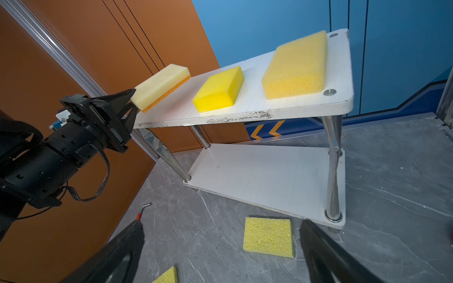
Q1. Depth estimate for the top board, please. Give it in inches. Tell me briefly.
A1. Looks like 13.9 inches.

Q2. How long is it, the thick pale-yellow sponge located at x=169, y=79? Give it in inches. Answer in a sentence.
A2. I'd say 4.9 inches.

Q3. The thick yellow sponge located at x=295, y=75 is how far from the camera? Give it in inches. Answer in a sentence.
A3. It's about 7.3 inches away.

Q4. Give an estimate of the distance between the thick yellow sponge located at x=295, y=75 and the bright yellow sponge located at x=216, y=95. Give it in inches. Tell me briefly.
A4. Roughly 4.6 inches.

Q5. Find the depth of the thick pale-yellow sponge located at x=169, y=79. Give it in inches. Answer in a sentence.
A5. It's about 12.6 inches away.

